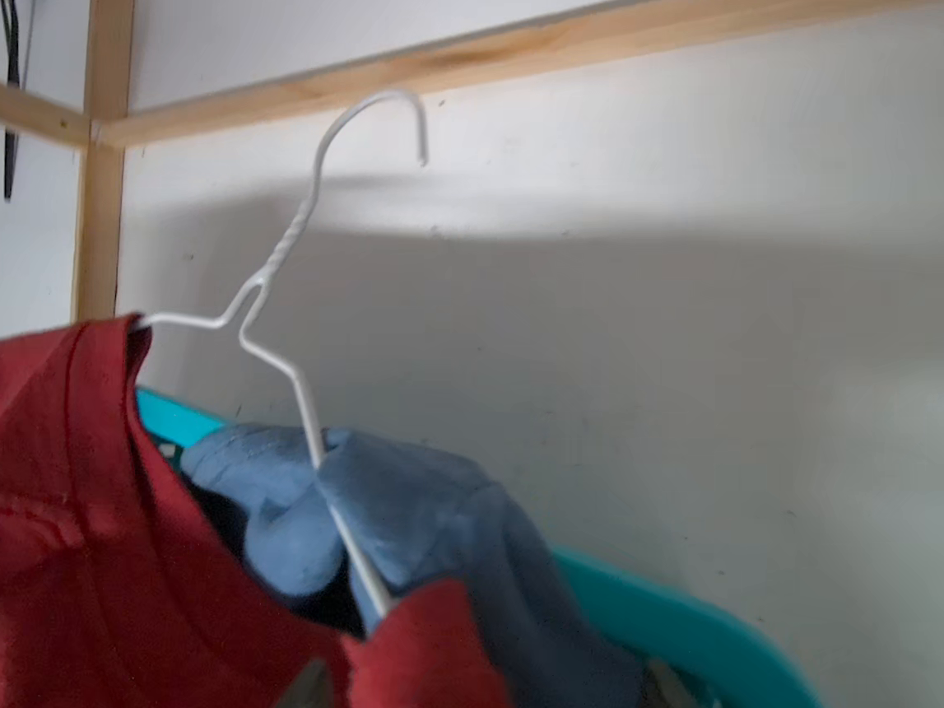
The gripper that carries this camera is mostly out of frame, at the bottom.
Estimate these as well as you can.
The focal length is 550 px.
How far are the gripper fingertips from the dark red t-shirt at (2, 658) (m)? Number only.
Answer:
0.150
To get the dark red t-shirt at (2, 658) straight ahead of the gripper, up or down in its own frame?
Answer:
down
